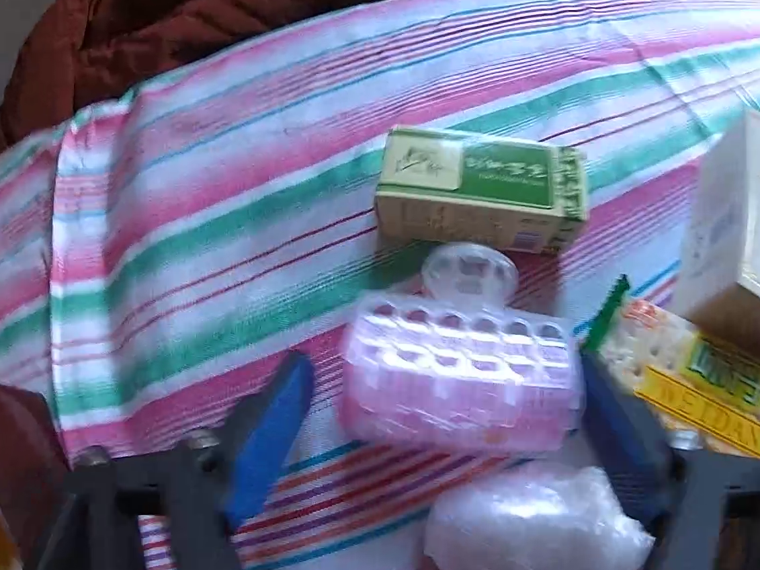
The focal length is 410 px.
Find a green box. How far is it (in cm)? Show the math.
Position in the image: (483, 200)
Opposite edges: (378, 180), (586, 201)
Size in the image = √((586 − 378)² + (201 − 180)²) = 209 px
Actual size ≈ 7.0 cm
Distance = focal length × actual size / size in the image = 410 × 7.0 / 209 = 13.7 cm
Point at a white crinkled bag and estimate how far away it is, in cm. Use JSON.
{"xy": [535, 529], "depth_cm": 8.3}
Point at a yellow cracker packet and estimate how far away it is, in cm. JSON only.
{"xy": [711, 381], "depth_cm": 11.0}
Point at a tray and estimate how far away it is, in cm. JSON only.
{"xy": [461, 378], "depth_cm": 10.1}
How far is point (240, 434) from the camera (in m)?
0.074
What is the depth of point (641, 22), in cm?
23.5
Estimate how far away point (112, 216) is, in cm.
16.1
